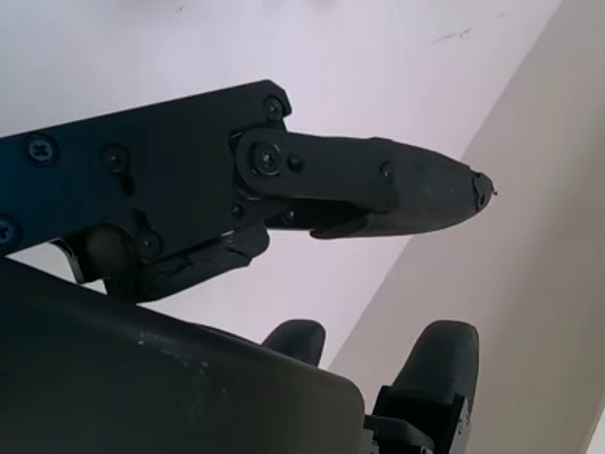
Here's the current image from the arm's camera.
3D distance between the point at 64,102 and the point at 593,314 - 0.728 m
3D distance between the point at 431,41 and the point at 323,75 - 0.154 m
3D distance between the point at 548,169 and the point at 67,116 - 0.797 m
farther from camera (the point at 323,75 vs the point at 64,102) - the point at 323,75
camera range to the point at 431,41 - 0.511 m
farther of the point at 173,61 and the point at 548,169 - the point at 548,169
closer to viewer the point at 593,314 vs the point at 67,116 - the point at 67,116
